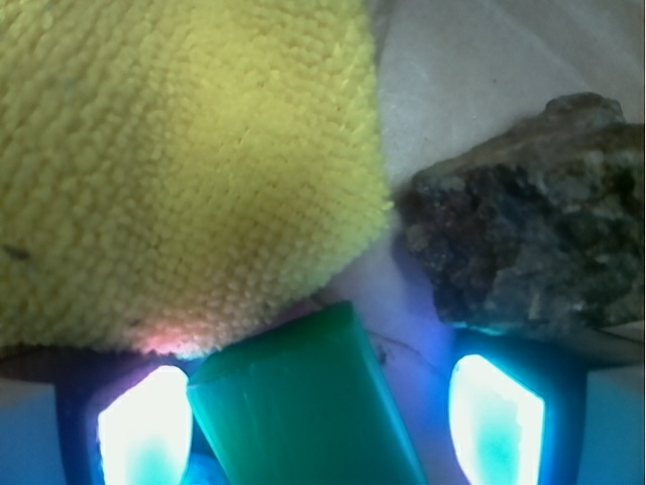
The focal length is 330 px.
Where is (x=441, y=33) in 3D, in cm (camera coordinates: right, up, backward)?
(2.8, 4.4, -6.5)

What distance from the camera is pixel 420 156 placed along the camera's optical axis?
0.228 ft

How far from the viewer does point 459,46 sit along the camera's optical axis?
65 mm

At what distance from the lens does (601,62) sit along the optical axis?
0.205 feet

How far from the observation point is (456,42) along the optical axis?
0.214 ft

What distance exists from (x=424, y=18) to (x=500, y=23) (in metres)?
0.016

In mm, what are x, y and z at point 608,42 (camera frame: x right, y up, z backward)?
(65, 44, -61)

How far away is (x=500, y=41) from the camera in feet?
0.212

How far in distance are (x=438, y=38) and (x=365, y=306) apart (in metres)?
0.059

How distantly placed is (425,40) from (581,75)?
34mm

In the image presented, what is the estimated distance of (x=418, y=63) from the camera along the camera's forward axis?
0.067 m

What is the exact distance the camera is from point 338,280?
76 mm

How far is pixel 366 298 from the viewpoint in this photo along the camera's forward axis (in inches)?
2.98

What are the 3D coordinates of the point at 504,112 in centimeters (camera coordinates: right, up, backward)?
(4.0, 2.8, -6.5)

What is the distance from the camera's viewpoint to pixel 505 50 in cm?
6.5
